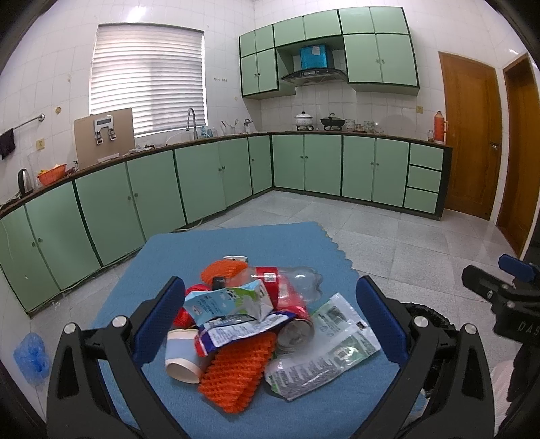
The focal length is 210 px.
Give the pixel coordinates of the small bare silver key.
This image doesn't seem to have a small bare silver key in it.

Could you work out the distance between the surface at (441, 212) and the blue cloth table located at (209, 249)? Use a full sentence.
The surface at (441, 212) and the blue cloth table located at (209, 249) are 2200mm apart.

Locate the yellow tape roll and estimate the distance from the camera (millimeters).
There isn't a yellow tape roll in this view.

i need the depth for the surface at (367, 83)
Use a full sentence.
The range from the camera to the surface at (367, 83) is 1672mm.

